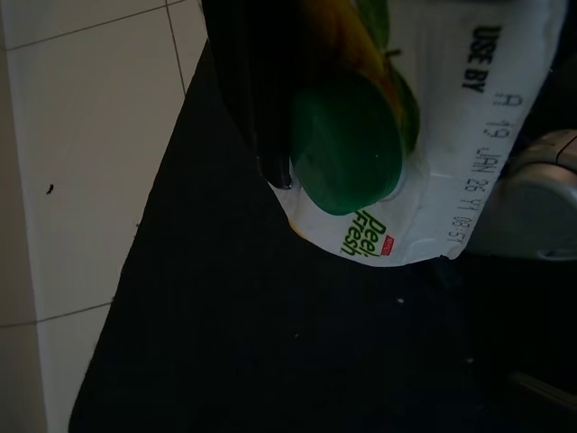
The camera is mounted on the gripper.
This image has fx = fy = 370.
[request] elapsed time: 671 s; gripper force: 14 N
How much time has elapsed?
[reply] The elapsed time is 671 s.
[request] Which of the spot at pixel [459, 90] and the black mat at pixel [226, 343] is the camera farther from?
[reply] black mat at pixel [226, 343]
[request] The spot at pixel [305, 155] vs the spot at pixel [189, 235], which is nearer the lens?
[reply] spot at pixel [305, 155]
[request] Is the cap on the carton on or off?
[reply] On
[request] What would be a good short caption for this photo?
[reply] Peel Fresh carton above a dark mat
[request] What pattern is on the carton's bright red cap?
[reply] The cap is green, and it looks plain.
